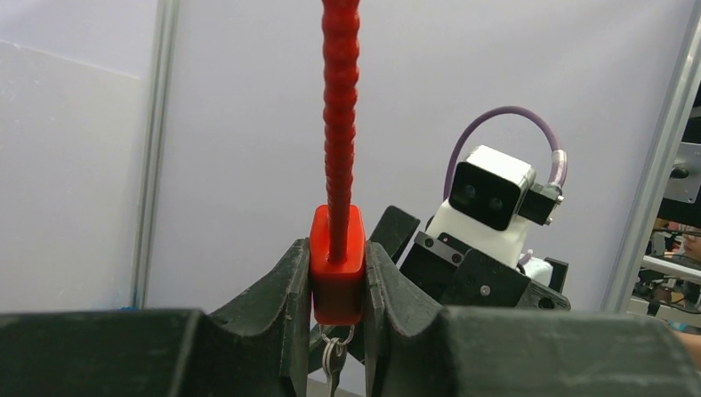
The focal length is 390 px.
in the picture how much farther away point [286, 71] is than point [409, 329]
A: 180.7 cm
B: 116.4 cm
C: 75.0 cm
C
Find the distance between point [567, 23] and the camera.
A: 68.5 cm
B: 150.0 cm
A
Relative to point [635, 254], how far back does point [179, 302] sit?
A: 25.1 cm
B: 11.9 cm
A
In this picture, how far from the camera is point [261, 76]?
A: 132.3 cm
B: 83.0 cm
B
